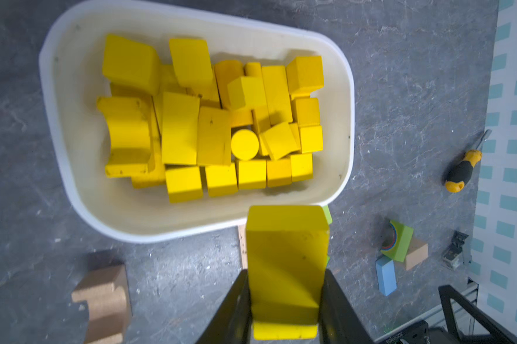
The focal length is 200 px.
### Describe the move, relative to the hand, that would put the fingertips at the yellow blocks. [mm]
67 millimetres left, 42 millimetres up and 126 millimetres forward in the gripper frame.

